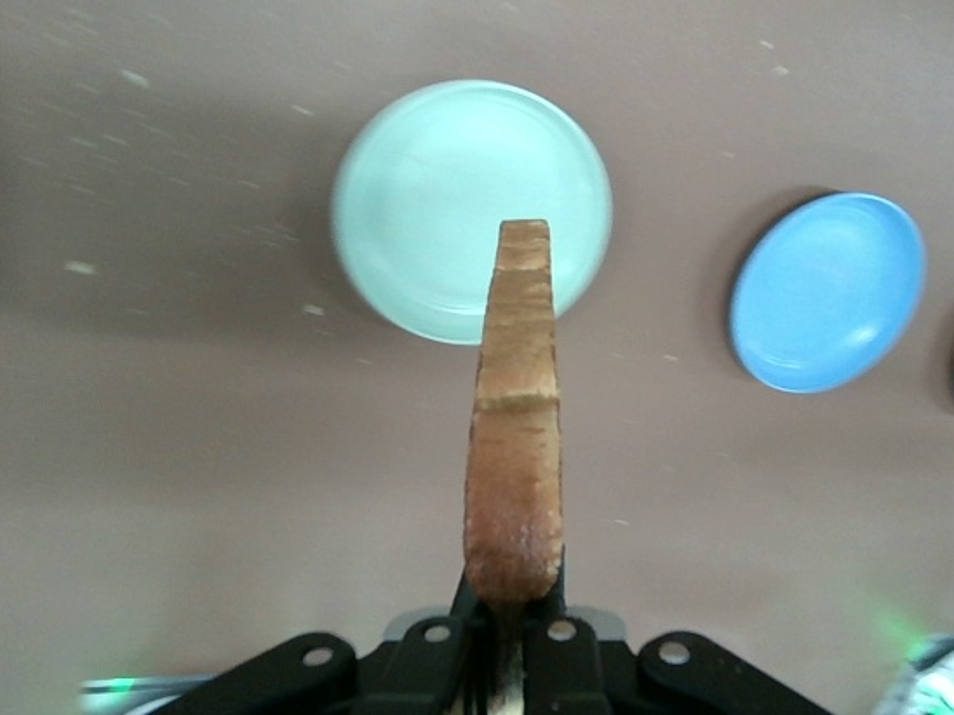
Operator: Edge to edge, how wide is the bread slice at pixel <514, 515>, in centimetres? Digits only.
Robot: 1.8
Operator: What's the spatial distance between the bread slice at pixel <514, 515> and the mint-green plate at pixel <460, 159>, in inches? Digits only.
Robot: 15.7
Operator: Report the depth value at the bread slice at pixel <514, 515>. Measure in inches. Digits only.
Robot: 5.1
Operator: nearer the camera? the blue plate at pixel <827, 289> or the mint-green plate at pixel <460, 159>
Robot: mint-green plate
